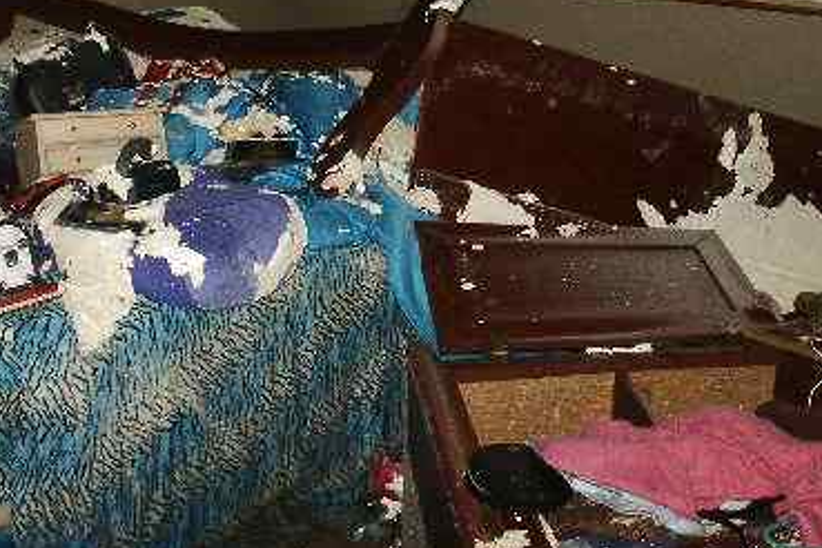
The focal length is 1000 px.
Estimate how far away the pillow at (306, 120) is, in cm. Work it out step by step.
Endpoints: (261, 87), (360, 88)
True size ≈ 29.3 cm
Apparent size = √((360 − 261)² + (88 − 87)²) = 99 px
Distance from the camera = focal length × true size / apparent size = 1000 × 29.3 / 99 = 296.0 cm
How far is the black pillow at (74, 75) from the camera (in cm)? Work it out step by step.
Endpoints: (12, 98), (129, 60)
True size ≈ 37.9 cm
Apparent size = √((129 − 12)² + (98 − 60)²) = 123 px
Distance from the camera = focal length × true size / apparent size = 1000 × 37.9 / 123 = 308.1 cm
